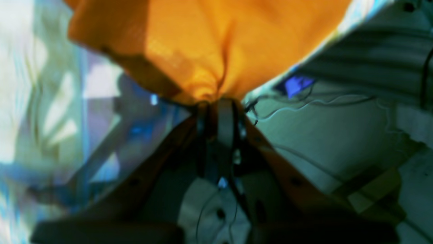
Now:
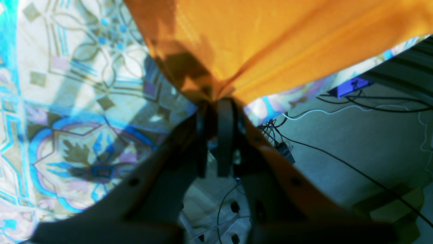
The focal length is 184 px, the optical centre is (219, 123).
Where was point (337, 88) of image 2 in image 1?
[286, 89]
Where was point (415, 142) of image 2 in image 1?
[377, 126]
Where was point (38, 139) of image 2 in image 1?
out of view
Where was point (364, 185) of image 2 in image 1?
[339, 172]
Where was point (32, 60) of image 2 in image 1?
out of view
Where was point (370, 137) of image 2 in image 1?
[338, 127]
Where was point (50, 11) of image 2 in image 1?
out of view
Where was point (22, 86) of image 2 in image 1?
out of view
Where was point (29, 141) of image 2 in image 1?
out of view
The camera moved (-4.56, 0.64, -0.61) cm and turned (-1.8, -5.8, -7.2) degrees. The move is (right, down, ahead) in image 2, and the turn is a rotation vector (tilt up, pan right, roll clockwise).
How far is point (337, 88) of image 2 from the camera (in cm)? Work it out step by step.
Match in image 1: (286, 89)
Lens distortion: small
Without the rotation = (286, 89) rotated by (1.8, 5.8, 7.2) degrees = (313, 92)
Shift in x = 313 - 337 = -24 px
Pixels from centre = 313 - 219 = 94 px
Depth = (focal length · move right - pixels from centre · move ahead) / shift = (184 · (-4.56) - 94 · (-0.61)) / (-24) = (-839.04 - (-57.34)) / (-24) = -781.7 / (-24) = 32.6 cm
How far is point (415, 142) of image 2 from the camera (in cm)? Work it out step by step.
Match in image 1: (377, 126)
Lens distortion: small
Without the rotation = (377, 126) rotated by (1.8, 5.8, 7.2) degrees = (411, 143)
Shift in x = 411 - 415 = -4 px, too small to triangulate
Estimated depth ≈ 125.2 cm
